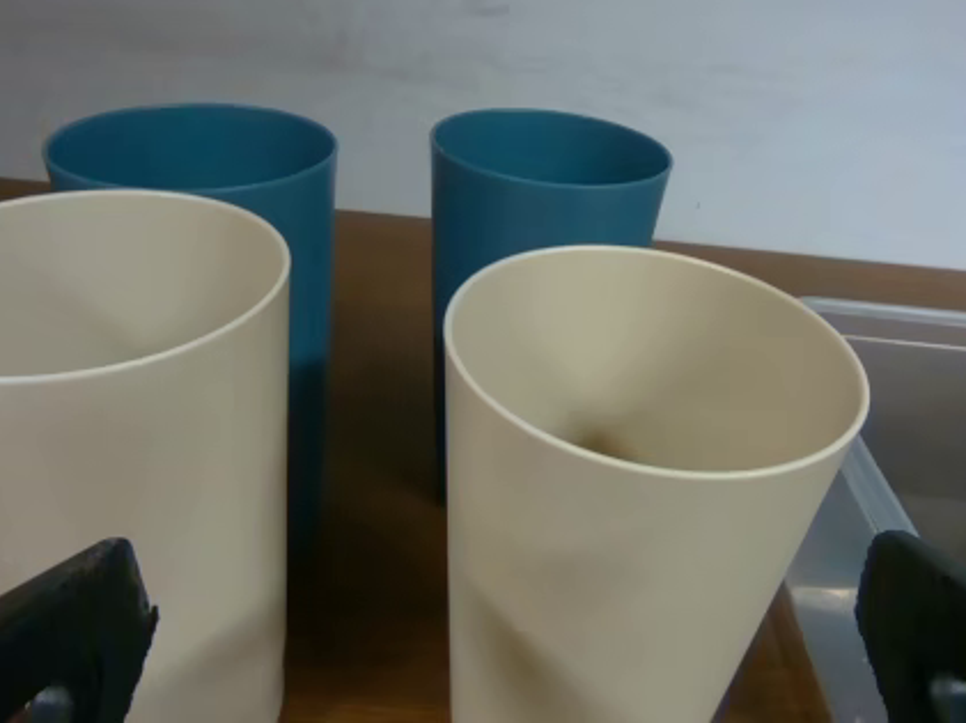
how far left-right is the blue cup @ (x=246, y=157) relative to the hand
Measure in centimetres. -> 10.0 centimetres to the left
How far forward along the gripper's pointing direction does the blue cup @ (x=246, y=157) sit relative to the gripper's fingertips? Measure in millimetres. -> 207 millimetres
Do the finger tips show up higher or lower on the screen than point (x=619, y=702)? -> higher
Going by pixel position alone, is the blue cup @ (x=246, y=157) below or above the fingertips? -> above
